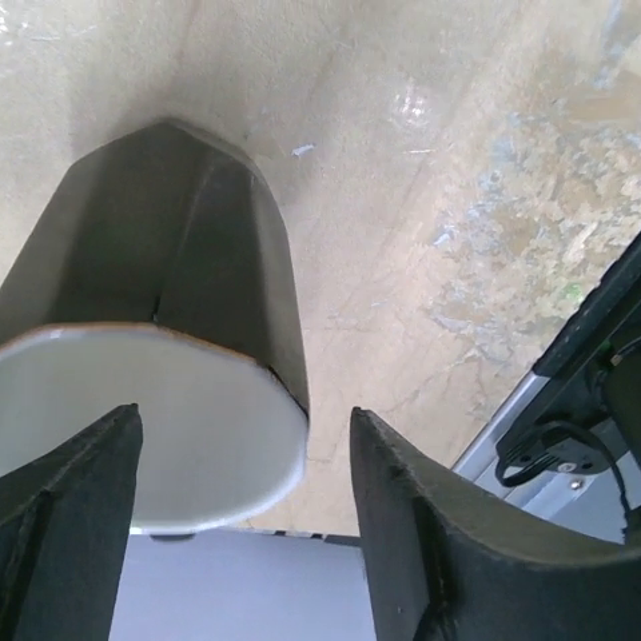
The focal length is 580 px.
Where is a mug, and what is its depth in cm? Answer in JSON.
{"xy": [143, 314], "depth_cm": 10.9}
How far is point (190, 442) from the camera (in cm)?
14.3
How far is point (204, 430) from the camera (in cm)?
13.8
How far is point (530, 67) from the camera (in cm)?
18.4
